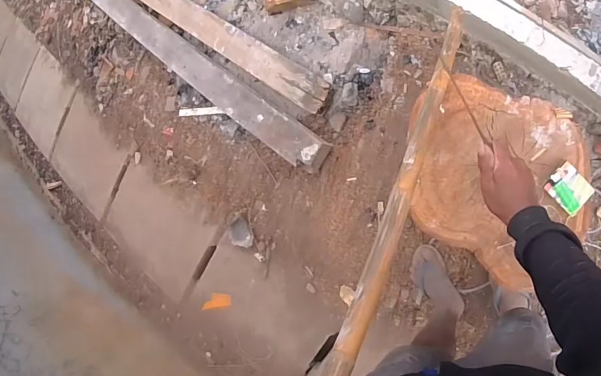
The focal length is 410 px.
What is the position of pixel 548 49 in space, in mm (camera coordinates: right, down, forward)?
(664, -365, 892)

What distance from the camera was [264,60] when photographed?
4.451 ft

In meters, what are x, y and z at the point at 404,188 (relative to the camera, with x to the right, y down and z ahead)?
(0.140, 0.002, 0.538)

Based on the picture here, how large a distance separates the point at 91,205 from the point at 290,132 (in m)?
1.230

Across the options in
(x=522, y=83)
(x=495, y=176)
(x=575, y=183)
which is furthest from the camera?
(x=522, y=83)

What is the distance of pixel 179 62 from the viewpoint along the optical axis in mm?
1520

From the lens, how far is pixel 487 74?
1156 mm

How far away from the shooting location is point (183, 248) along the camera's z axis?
1.727 meters

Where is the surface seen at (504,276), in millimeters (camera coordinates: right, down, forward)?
(391, 181, 704)

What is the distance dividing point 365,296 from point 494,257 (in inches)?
14.78

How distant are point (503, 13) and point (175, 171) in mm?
1390

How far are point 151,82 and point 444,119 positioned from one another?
1391mm

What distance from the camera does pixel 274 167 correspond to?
1467 mm

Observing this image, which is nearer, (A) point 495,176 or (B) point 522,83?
(A) point 495,176

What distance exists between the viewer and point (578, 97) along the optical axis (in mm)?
1004

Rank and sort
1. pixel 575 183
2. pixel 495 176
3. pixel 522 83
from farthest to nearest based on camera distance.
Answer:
pixel 522 83
pixel 575 183
pixel 495 176

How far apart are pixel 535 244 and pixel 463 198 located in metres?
0.283

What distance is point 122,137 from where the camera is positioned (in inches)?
71.21

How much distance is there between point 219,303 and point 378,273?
4.273 ft

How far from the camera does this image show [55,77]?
79.78 inches

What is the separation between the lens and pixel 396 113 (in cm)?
128.4

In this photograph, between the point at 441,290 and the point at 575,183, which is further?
the point at 441,290

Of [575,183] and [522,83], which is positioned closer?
[575,183]
